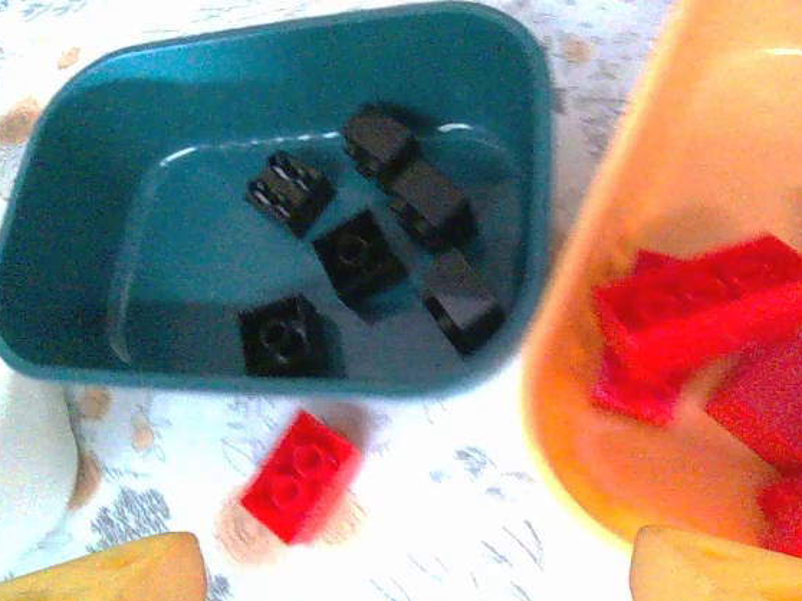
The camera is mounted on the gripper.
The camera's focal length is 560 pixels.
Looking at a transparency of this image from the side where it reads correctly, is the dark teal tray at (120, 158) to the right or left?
left
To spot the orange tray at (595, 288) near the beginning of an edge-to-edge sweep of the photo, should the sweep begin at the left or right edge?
right
